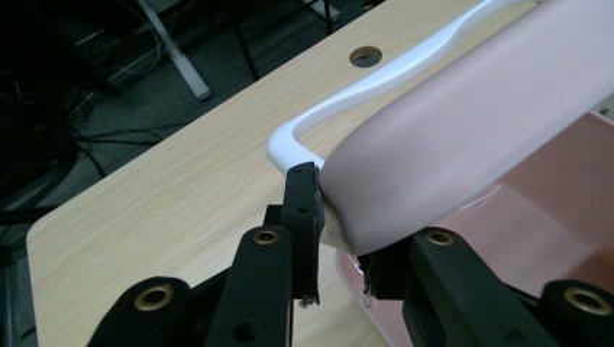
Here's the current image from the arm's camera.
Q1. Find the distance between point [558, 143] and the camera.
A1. 10.2 inches.

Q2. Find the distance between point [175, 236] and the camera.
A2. 15.2 inches.

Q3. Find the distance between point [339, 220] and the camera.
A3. 3.4 inches.

